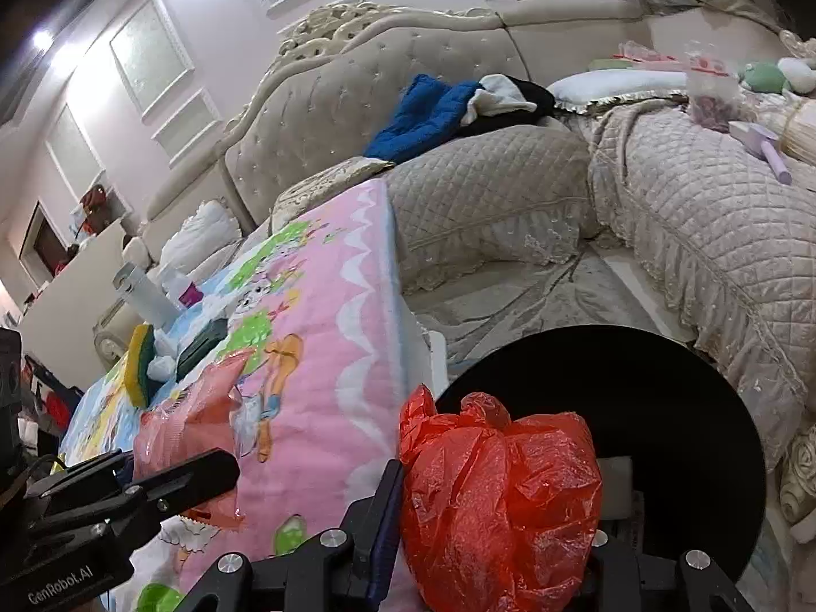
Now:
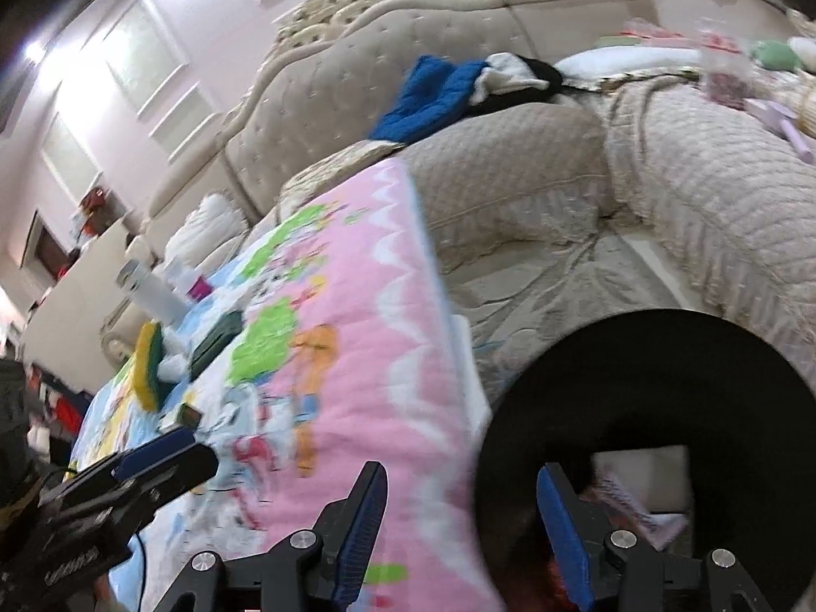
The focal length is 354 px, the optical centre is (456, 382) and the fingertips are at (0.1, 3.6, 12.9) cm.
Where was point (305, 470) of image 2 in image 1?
[263, 456]
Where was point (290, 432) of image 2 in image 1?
[255, 424]
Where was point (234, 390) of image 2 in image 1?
[213, 390]
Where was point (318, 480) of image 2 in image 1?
[272, 464]
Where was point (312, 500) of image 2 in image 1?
[266, 482]
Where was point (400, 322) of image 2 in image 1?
[356, 335]
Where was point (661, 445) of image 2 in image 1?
[612, 455]
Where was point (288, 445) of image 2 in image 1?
[252, 435]
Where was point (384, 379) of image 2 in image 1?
[336, 382]
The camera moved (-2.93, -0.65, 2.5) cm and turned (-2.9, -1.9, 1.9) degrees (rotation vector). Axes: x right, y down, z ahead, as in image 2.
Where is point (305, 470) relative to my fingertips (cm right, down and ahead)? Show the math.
In image 1: (263, 456)
Lens distortion: too large to triangulate
Estimated depth ≈ 16.3 cm
Right of the camera ≈ -7.6 cm
Down from the camera ≈ 4.4 cm
Offset = (right, down, depth) - fingertips = (-7.6, 4.4, 16.3) - (0.1, 3.6, 12.9) = (-7.7, 0.8, 3.4) cm
Between the fingers? no
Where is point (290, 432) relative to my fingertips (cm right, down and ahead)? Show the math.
In image 1: (255, 424)
Lens distortion: too large to triangulate
Estimated depth ≈ 17.7 cm
Right of the camera ≈ -9.1 cm
Down from the camera ≈ 2.7 cm
Offset = (right, down, depth) - fingertips = (-9.1, 2.7, 17.7) - (0.1, 3.6, 12.9) = (-9.2, -0.9, 4.8) cm
Between the fingers? no
